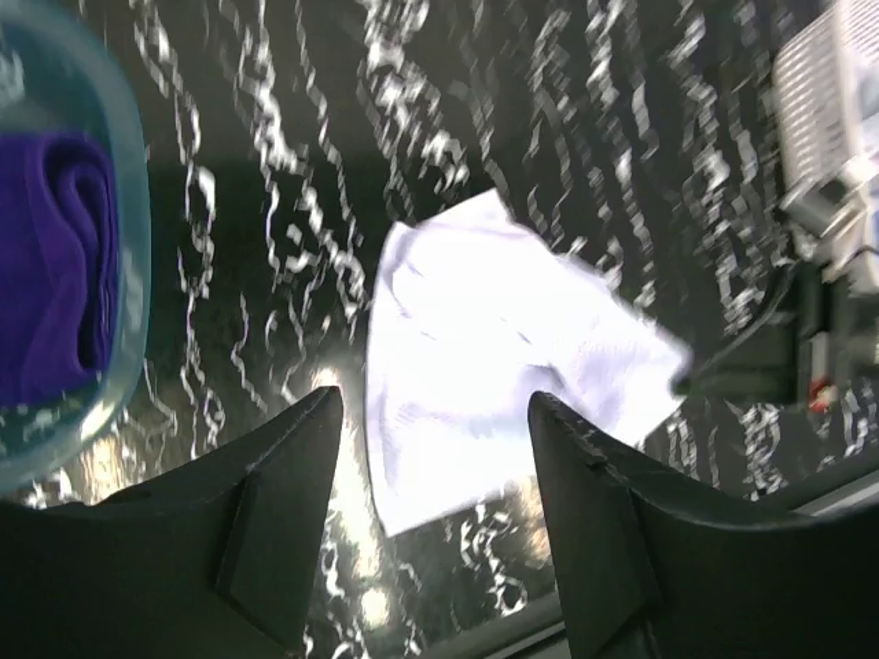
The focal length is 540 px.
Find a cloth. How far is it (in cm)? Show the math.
Pixel: (59, 243)
Opposite edges: (59, 133), (59, 394)
Span in the image = 394 - 133 = 261 px
Physical span ≈ 14.2 cm
Depth = focal length * physical span / span in the image = 540 * 14.2 / 261 = 29.4 cm
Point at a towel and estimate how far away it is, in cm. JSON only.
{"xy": [486, 319], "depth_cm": 43.0}
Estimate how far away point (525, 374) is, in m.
0.445
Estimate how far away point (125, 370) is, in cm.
27.2
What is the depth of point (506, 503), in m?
0.437
